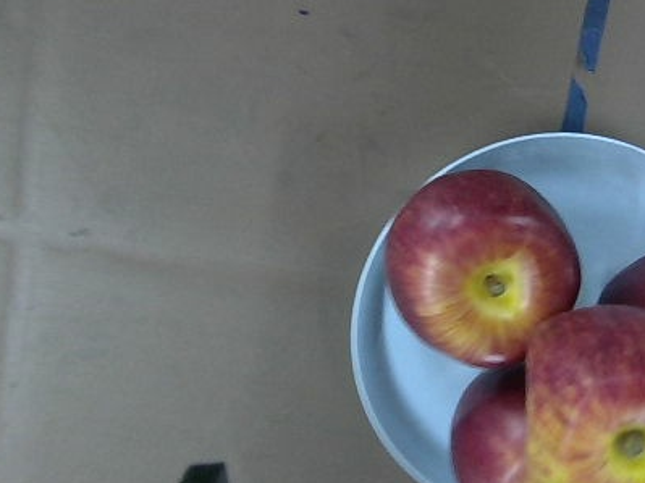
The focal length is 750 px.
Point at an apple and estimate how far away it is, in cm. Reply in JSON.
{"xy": [482, 262], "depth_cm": 27.2}
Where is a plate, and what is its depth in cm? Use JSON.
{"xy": [626, 202], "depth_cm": 33.4}
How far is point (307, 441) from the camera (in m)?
0.35
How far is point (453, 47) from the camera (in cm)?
32.8
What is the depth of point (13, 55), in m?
0.32
